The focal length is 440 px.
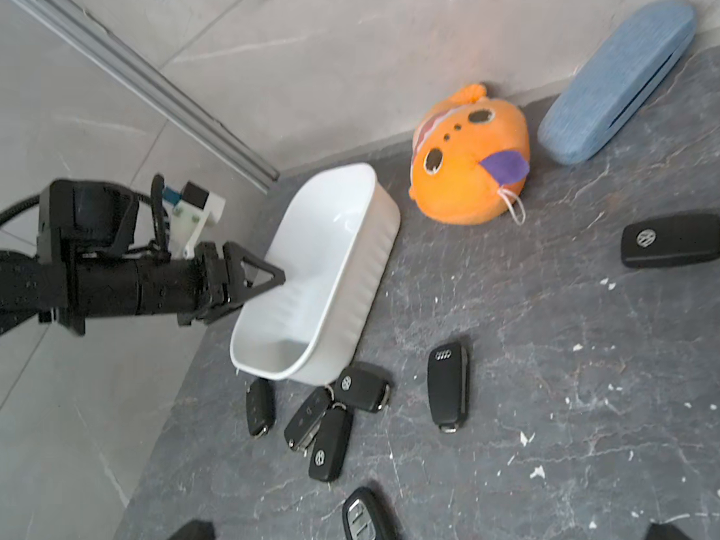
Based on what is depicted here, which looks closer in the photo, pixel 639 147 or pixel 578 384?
pixel 578 384

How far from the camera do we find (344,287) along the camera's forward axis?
46.9cm

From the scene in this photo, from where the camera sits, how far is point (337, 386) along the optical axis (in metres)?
0.454

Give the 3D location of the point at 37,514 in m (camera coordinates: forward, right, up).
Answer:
(0.681, -0.436, -0.320)

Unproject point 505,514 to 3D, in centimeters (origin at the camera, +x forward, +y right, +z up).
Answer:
(29.0, 10.3, -16.2)

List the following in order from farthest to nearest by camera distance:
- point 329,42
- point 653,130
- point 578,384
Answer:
point 329,42, point 653,130, point 578,384

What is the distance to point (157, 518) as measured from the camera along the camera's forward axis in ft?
2.014

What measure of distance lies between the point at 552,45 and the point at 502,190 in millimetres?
194

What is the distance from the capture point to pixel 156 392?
2.532ft

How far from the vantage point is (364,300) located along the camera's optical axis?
489 millimetres

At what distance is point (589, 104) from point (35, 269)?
471 mm

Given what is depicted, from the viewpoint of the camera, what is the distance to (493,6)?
435 millimetres

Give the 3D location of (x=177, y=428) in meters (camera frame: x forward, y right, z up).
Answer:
(0.684, -0.256, -0.216)

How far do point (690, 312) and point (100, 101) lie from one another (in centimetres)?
81.5

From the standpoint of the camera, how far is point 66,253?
429 millimetres

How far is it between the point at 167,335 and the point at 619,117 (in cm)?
72.3

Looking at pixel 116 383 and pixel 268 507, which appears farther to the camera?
pixel 116 383

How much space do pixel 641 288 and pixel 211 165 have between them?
73.6cm

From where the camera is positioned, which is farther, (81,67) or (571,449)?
(81,67)

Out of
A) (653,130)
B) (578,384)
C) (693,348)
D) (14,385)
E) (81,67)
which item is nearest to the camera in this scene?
(693,348)

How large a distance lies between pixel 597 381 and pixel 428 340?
0.544 feet

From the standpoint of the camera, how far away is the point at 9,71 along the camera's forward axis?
2.257 ft

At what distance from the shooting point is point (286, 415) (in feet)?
1.709
